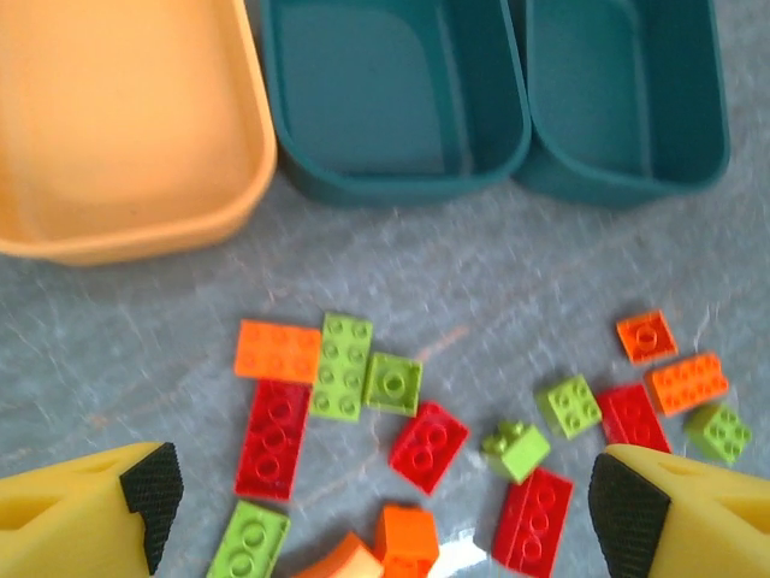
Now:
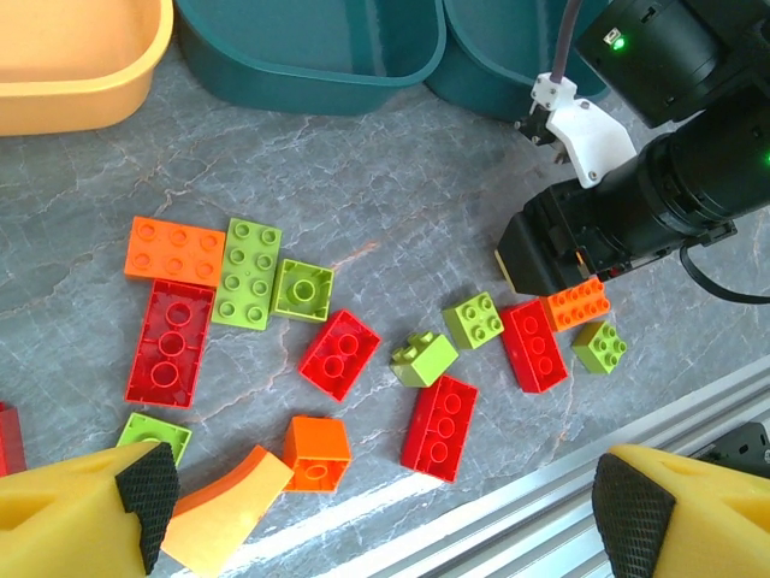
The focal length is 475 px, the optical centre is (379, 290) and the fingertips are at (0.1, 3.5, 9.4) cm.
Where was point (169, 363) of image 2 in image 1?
[271, 455]
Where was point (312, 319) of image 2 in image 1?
[402, 412]
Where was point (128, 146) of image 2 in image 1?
[238, 252]
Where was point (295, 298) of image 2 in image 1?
[385, 390]
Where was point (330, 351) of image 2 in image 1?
[419, 443]
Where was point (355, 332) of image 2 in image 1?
[444, 425]
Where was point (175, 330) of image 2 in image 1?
[276, 425]
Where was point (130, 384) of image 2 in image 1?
[238, 475]
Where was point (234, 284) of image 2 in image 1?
[328, 378]
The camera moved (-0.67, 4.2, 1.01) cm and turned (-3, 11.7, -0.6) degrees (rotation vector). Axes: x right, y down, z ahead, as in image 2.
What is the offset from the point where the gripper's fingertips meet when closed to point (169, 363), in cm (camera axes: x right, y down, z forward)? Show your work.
Match in image 1: (271, 455)
Lens distortion: small
Without the rotation = (271, 455) rotated by (3, -11.7, 0.6) degrees = (164, 436)
Disparity in y = 436 - 363 = 73 px
Pixels from centre = 436 - 290 = 146 px
Depth = (focal length · move down - pixels from centre · move ahead) / disparity = (475 · 4.2 - 146 · 1.01) / 73 = (1995 - 147.46) / 73 = 1847.54 / 73 = 25.3 cm
Right of the camera = (x - centre x) · depth / focal length = (169 - 379) · 25.3 / 475 = -11.2 cm
Down from the camera = (y - centre y) · depth / focal length = (363 - 290) · 25.3 / 475 = 3.9 cm
Offset = (right, down, depth) - fingertips = (-11.2, 3.9, 25.3) - (0.1, 3.5, 9.4) = (-11.3, 0.4, 15.9) cm
Would the fingertips close on that exact spot? no
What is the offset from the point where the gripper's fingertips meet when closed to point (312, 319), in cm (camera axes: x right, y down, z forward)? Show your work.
Match in image 1: (402, 412)
Lens distortion: small
Without the rotation = (402, 412) rotated by (3, -11.7, 0.6) degrees = (304, 387)
Disparity in y = 387 - 319 = 68 px
Pixels from centre = 387 - 290 = 97 px
Depth = (focal length · move down - pixels from centre · move ahead) / disparity = (475 · 4.2 - 97 · 1.01) / 68 = (1995 - 97.97) / 68 = 1897.03 / 68 = 27.9 cm
Right of the camera = (x - centre x) · depth / focal length = (312 - 379) · 27.9 / 475 = -3.9 cm
Down from the camera = (y - centre y) · depth / focal length = (319 - 290) · 27.9 / 475 = 1.7 cm
Offset = (right, down, depth) - fingertips = (-3.9, 1.7, 27.9) - (0.1, 3.5, 9.4) = (-4.0, -1.8, 18.5) cm
Would the fingertips close on that exact spot? no
